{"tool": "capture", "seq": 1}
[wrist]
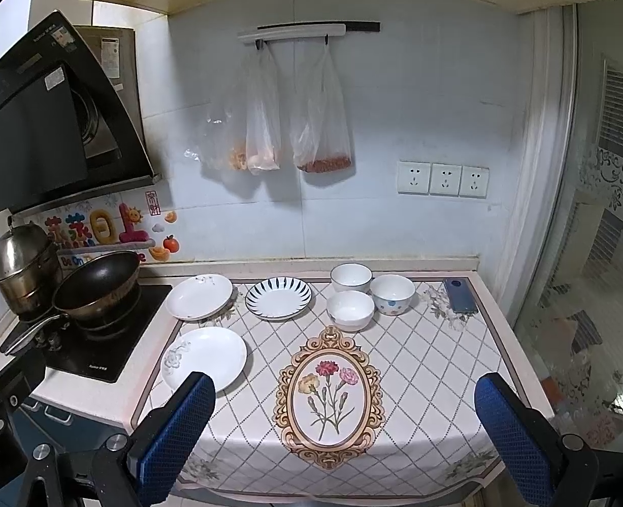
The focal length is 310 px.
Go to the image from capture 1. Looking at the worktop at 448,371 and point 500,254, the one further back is point 500,254.
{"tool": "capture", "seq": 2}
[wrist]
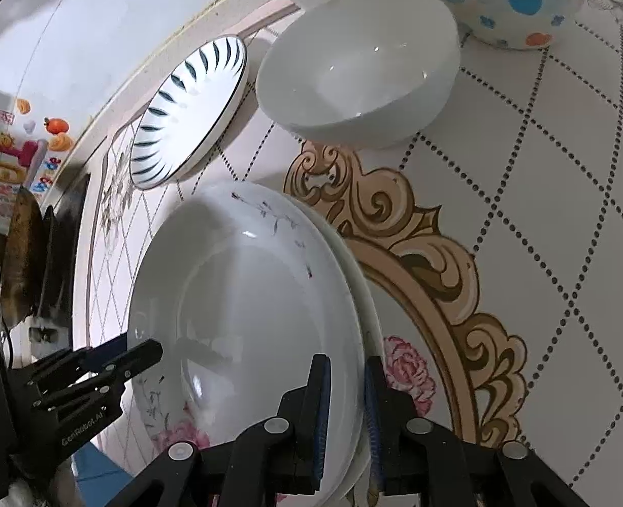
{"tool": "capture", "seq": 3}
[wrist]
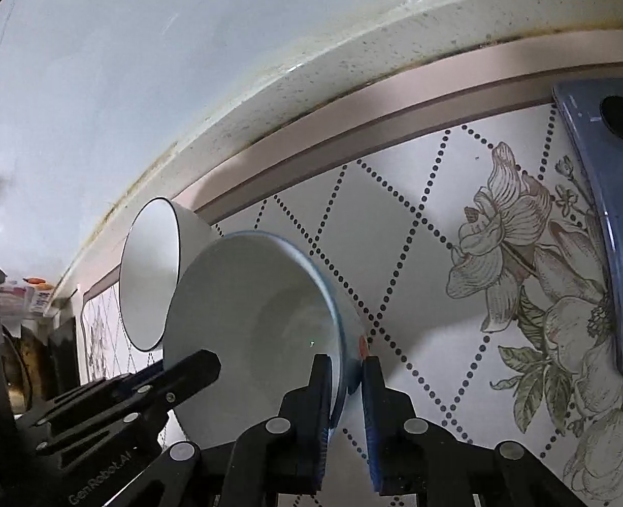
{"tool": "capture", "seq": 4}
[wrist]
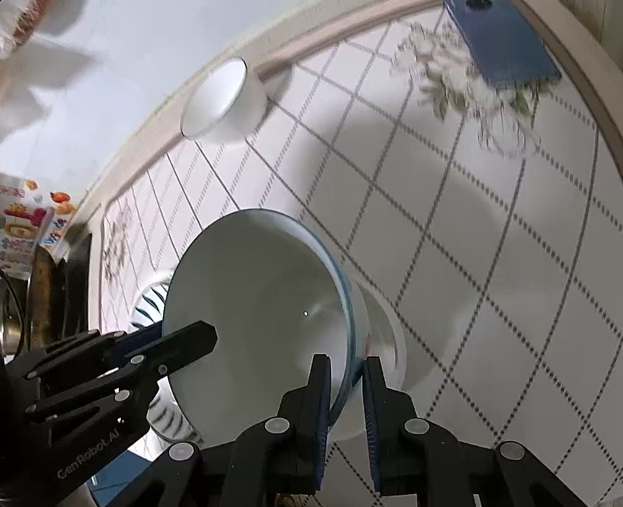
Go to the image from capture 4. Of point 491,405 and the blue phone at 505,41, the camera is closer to point 491,405.
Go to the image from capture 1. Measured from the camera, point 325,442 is 49.2 centimetres away.
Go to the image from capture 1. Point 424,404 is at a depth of 54.0 centimetres.
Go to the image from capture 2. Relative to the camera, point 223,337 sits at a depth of 20.2 centimetres.
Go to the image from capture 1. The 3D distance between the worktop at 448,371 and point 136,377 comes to 74.0 centimetres.
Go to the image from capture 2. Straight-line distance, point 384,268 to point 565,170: 12.0 centimetres.
